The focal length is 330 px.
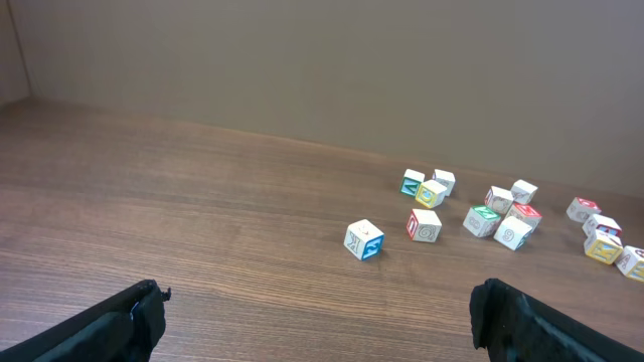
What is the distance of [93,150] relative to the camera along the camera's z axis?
474 millimetres

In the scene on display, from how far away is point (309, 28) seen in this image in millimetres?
532

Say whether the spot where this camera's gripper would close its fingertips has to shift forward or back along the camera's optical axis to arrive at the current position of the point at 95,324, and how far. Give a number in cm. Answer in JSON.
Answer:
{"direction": "back", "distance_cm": 2.7}

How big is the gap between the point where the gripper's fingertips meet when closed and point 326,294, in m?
0.233

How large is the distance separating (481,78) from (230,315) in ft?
1.769

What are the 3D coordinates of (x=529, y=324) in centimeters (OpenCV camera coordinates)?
(4.7, 3.2, 7.3)

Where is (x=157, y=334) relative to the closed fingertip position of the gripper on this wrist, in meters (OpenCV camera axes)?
(-0.047, 0.010, -0.002)

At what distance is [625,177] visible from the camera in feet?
2.119

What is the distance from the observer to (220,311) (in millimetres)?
281

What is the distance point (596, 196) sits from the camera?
633mm

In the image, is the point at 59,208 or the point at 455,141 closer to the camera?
the point at 59,208

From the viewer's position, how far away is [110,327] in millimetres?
73

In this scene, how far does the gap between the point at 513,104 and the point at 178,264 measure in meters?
0.593

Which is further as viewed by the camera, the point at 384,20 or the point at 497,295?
the point at 384,20

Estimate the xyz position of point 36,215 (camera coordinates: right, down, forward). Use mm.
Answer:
(-303, 36, 342)

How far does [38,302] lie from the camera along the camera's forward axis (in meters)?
0.260

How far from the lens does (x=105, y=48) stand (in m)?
0.563

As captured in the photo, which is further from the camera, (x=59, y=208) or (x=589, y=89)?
(x=589, y=89)

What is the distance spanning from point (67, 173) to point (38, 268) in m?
0.174

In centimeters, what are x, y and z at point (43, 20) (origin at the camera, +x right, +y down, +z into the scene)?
(-47.1, -27.2, 54.5)

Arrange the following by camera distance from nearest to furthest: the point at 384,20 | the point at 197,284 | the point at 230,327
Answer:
1. the point at 230,327
2. the point at 197,284
3. the point at 384,20

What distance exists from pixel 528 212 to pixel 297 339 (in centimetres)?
38.2

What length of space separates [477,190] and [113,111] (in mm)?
678

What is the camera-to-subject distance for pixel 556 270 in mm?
406

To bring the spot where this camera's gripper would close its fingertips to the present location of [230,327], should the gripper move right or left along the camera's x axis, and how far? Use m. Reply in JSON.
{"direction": "left", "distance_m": 0.076}

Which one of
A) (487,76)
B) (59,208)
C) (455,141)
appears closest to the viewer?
(59,208)

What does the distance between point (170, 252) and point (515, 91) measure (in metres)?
0.597
